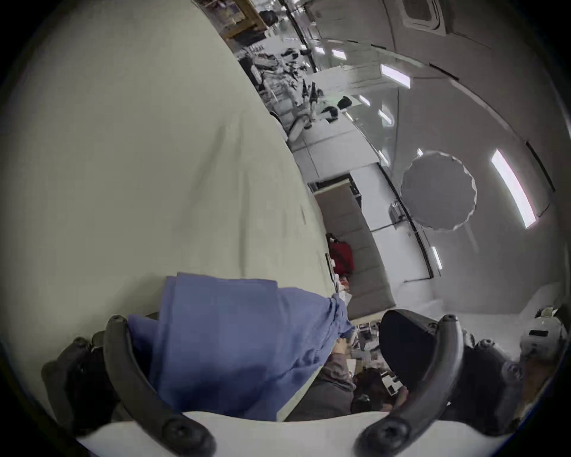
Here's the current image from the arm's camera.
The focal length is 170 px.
nearest pick (the point at [321, 138], the point at [343, 254]): the point at [343, 254]
sensor-to-point at [314, 175] distance: 3.09 m
distance from camera to the point at [339, 169]: 2.92 m
nearest pick (the point at [346, 192], the point at [344, 246]): the point at [344, 246]
